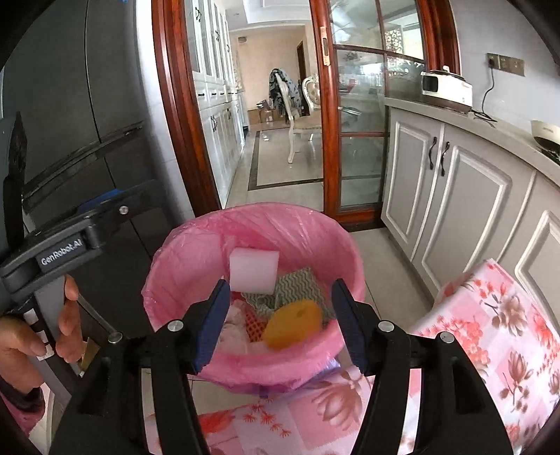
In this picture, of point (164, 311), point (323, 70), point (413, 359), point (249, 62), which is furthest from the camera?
point (249, 62)

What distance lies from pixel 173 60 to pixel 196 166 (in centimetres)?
57.5

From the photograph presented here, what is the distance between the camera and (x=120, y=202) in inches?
4.03

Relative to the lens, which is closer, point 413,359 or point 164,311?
point 413,359

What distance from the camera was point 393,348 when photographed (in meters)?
0.059

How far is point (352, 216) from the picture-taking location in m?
1.315

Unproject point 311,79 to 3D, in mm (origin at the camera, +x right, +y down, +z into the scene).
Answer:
(462, -2220, 2676)

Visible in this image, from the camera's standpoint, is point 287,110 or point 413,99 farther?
point 287,110

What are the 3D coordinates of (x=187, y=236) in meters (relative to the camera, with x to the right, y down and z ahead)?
(-0.126, 0.011, 0.276)

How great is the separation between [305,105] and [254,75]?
2429 mm

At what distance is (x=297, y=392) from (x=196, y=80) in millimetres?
1490

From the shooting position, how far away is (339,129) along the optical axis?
1.008m

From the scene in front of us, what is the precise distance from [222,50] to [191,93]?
171.6cm

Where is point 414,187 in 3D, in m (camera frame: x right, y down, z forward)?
(0.574, -0.173, 0.789)

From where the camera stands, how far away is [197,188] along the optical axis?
107.3 cm

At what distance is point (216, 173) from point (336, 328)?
151.0 cm

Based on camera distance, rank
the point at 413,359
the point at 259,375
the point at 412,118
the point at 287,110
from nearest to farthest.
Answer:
the point at 413,359, the point at 259,375, the point at 412,118, the point at 287,110

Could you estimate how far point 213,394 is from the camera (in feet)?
1.948

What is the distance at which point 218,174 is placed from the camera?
153.3cm

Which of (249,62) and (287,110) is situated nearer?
(287,110)

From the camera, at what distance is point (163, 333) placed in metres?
0.067

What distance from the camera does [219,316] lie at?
95 mm

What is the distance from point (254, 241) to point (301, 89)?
10.822ft
